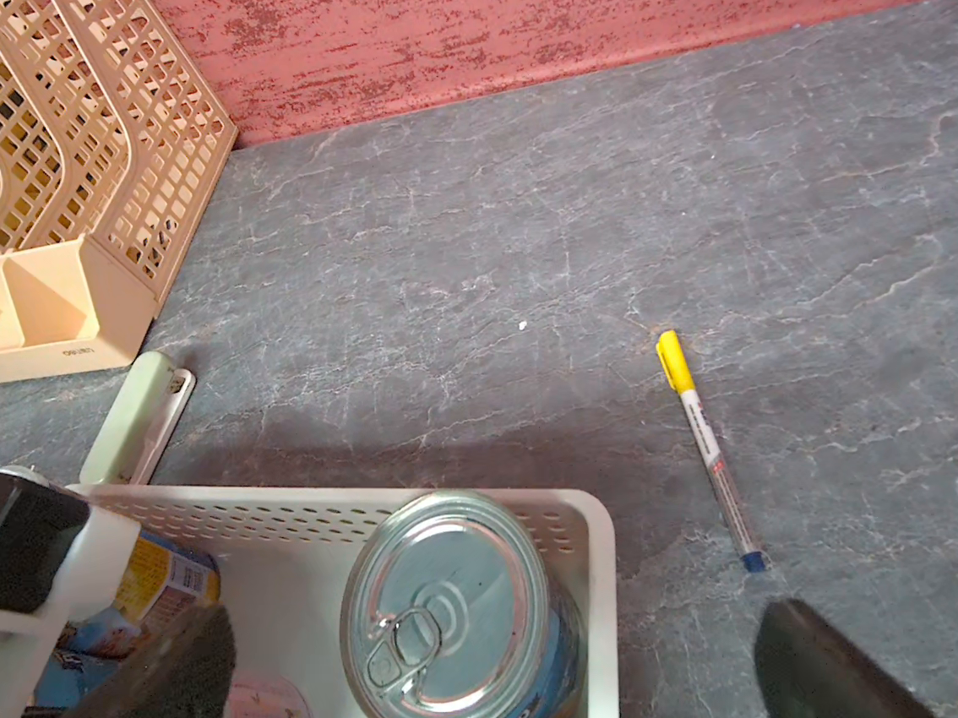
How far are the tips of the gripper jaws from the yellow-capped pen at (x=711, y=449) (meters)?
Close to 0.27 m.
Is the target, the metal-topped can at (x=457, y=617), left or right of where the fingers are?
That's left.
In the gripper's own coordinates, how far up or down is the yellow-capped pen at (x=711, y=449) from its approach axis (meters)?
The TCP, moving up or down in the tool frame to center on the yellow-capped pen at (x=711, y=449), needs to go 0.12 m down.
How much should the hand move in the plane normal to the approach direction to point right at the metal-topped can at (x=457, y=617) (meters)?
The sideways and vertical offset from the gripper's axis to the metal-topped can at (x=457, y=617) is 0.01 m to the left and 0.11 m down.
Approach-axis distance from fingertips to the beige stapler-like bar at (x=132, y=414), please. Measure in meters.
Around 0.29 m forward.
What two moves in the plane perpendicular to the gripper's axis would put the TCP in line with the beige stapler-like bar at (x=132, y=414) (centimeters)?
You'd move 27 cm to the left and 17 cm down.
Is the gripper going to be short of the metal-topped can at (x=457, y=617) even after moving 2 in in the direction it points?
yes
